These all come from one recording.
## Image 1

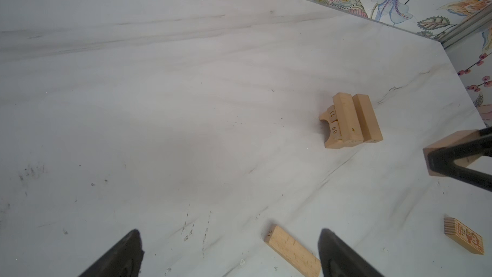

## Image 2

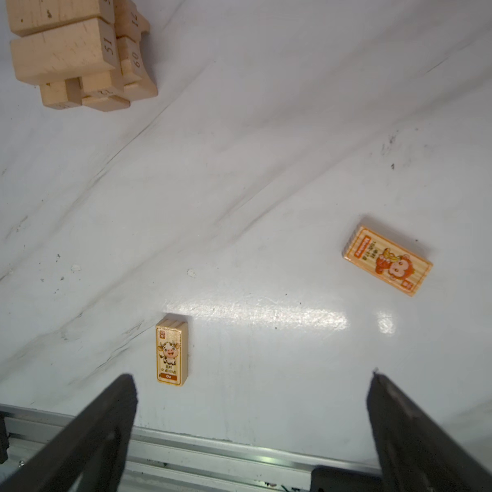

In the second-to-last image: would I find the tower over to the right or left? right
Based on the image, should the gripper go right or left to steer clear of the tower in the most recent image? right
